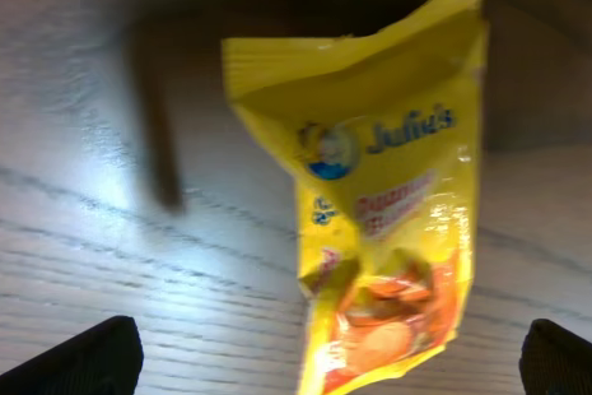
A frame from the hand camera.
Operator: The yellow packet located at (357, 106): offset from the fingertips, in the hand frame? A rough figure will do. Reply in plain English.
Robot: It's 1 centimeter right, 5 centimeters up and 2 centimeters forward.
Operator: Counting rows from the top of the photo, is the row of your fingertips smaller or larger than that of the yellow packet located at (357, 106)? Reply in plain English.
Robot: The row number is larger for the fingertips.
